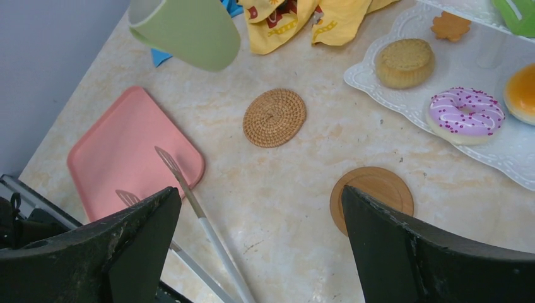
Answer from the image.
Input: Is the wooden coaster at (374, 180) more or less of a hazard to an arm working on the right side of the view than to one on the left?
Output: More.
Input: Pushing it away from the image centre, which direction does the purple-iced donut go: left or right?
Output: Right.
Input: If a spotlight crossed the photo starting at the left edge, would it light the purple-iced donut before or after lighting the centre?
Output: After.
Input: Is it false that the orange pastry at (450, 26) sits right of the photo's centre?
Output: No.
